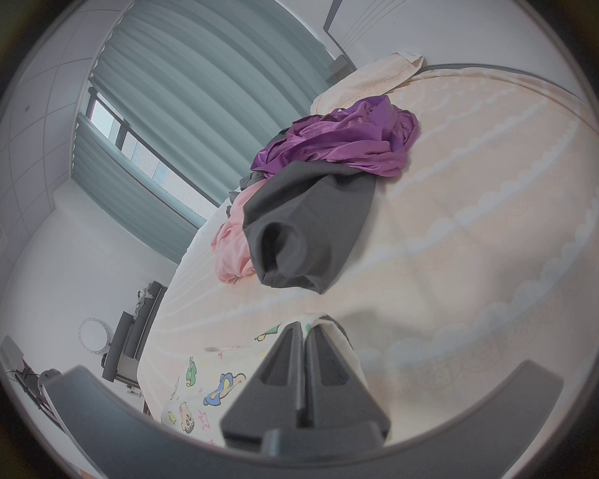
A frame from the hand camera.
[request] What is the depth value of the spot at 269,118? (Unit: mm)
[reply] 1124 mm
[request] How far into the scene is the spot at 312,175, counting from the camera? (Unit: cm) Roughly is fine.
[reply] 15 cm
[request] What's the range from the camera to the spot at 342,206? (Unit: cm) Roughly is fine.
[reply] 13 cm
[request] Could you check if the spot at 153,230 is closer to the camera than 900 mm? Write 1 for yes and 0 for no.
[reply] 0
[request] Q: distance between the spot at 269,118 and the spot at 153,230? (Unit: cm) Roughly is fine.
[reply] 223 cm
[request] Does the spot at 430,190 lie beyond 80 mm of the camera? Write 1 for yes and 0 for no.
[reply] 1
